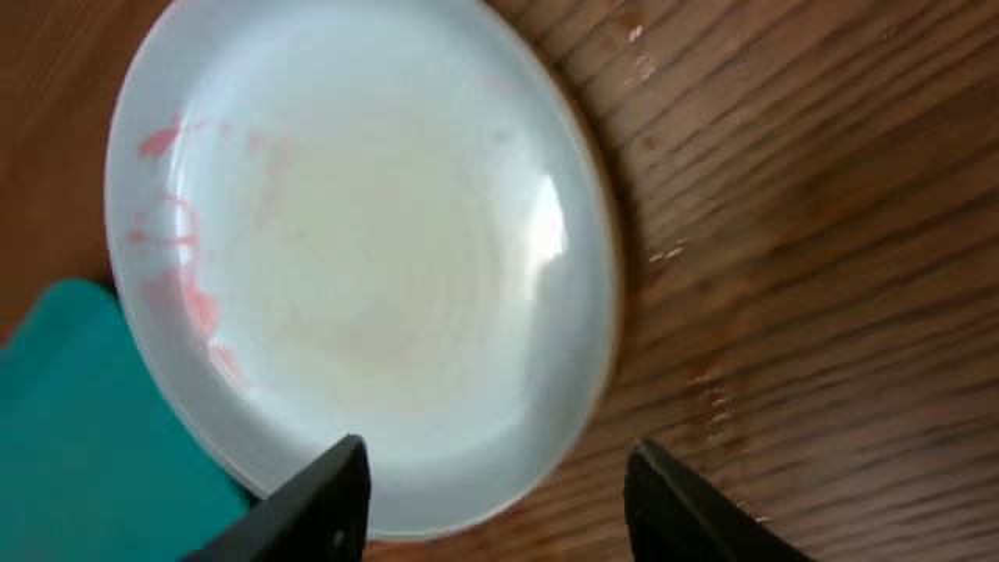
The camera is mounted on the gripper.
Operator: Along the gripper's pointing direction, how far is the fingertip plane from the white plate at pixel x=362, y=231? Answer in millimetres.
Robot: 91 mm forward.
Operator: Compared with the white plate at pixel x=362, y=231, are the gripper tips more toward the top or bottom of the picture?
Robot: The gripper tips are nearer the bottom of the picture than the white plate at pixel x=362, y=231.
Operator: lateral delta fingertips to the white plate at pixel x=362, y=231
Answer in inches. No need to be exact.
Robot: 2 in to the left, approximately.
